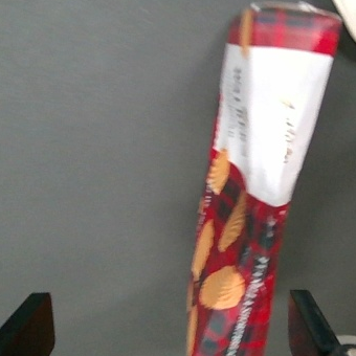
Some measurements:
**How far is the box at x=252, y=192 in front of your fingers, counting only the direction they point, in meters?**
0.044 m

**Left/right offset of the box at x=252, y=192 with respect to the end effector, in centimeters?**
right: 4.0 cm

